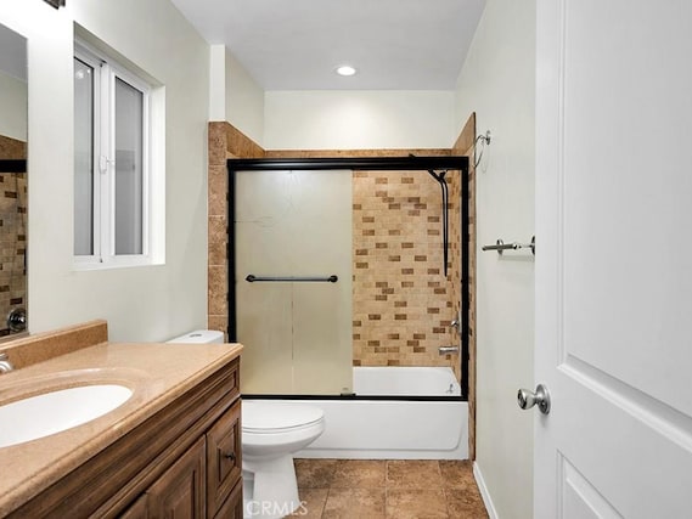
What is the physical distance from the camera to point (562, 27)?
916 millimetres

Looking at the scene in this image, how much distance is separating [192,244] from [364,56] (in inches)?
63.4

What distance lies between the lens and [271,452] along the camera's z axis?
7.50 feet

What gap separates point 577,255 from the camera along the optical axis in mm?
856

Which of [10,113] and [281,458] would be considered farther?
[281,458]

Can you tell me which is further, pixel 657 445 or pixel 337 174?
pixel 337 174

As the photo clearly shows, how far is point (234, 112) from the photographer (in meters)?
3.14

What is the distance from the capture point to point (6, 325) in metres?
1.45

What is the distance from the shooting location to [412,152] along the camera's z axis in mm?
3867

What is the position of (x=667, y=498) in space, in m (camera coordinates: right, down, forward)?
(0.40, 0.30, 0.59)

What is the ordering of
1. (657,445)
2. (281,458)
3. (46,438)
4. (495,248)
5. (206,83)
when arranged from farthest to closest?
(206,83) > (281,458) > (495,248) > (46,438) > (657,445)

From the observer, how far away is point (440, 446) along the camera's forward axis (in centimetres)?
292

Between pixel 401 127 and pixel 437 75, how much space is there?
1.66ft

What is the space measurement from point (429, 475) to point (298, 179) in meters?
1.91

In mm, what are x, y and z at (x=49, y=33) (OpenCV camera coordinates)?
(-959, -732, 1613)

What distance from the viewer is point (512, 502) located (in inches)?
76.1

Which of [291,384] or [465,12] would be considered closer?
[465,12]

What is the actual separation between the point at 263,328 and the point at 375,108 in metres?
1.94

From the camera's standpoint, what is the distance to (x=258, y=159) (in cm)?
301

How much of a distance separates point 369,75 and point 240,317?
191cm

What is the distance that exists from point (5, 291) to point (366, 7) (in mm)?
2050

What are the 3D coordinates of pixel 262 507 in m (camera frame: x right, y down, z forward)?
(-0.39, 1.17, 2.32)

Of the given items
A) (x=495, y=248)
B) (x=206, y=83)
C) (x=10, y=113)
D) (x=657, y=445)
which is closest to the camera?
(x=657, y=445)
